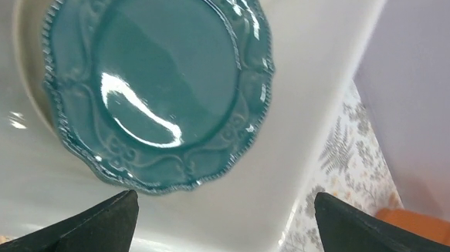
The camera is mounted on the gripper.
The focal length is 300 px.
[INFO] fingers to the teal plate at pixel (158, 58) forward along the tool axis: 139mm.
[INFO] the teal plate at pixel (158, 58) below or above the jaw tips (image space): Above.
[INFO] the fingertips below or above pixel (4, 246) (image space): Above.
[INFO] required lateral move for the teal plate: Left.
